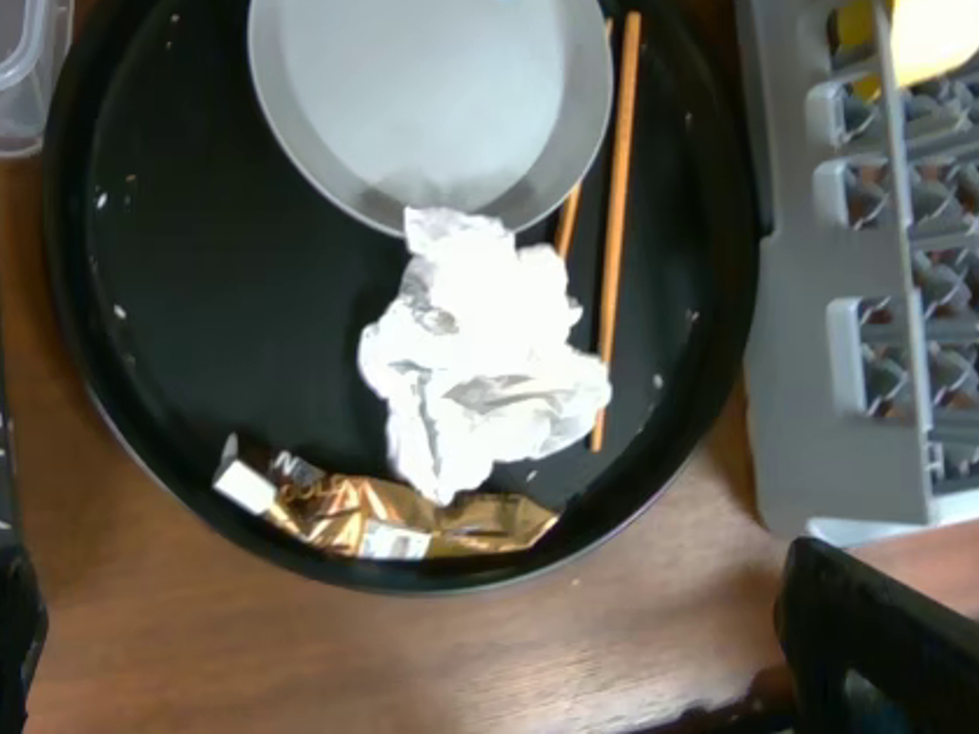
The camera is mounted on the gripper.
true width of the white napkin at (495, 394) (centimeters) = 10.4
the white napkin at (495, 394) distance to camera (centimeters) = 36.4
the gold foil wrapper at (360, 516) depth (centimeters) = 34.4
